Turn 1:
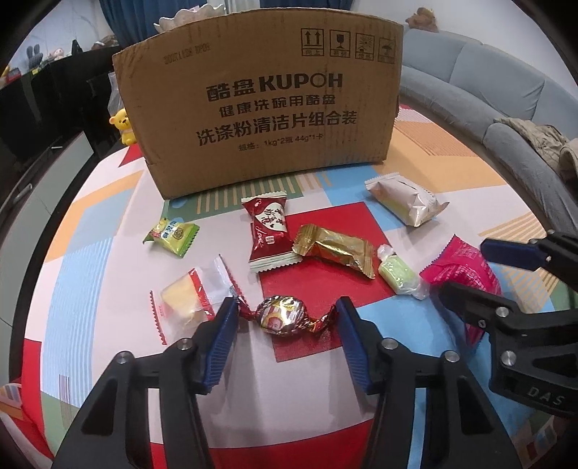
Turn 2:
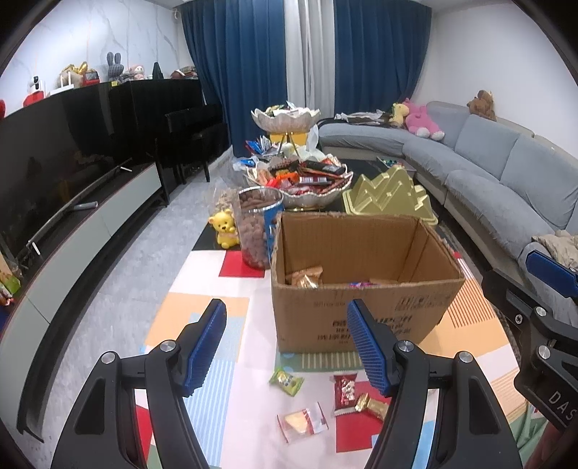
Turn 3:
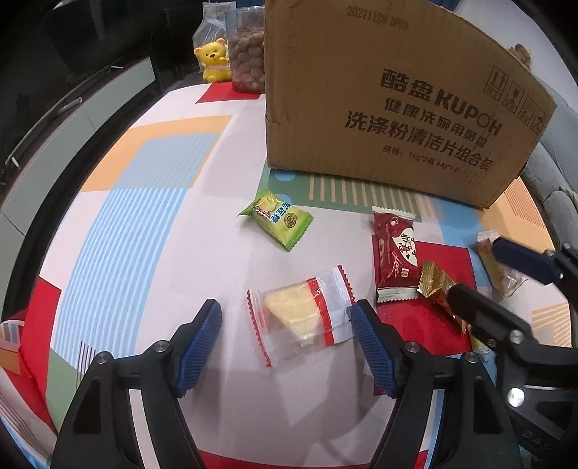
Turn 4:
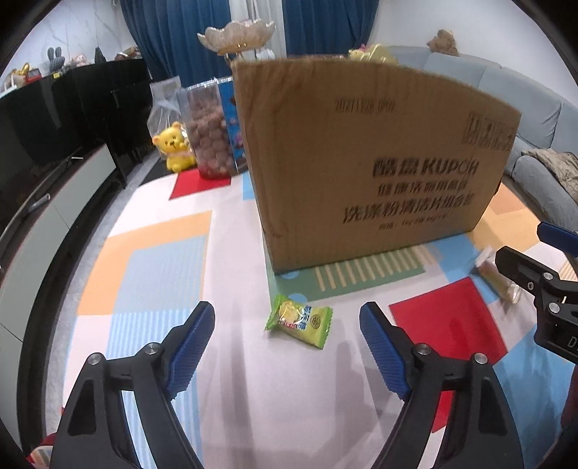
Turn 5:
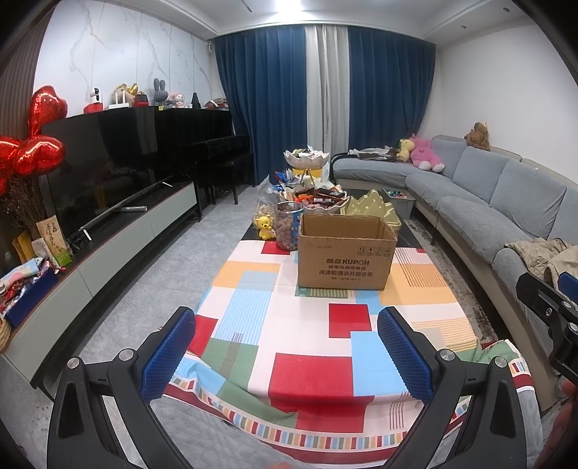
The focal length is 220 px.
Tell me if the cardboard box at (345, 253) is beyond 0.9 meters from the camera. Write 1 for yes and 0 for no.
0
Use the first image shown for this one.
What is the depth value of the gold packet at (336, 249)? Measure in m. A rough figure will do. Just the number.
0.13
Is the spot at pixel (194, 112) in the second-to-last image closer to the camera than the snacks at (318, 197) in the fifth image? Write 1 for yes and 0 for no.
1
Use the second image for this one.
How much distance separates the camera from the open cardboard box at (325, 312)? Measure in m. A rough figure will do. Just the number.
0.23
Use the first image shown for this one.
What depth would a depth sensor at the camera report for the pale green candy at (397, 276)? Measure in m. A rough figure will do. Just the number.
0.12
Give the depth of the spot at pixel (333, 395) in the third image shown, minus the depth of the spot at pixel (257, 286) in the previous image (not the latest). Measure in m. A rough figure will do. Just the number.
-0.08
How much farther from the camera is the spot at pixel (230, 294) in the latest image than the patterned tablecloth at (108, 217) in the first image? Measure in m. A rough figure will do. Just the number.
0.36
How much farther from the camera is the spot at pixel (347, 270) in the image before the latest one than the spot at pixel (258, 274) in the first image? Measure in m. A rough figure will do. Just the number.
0.03
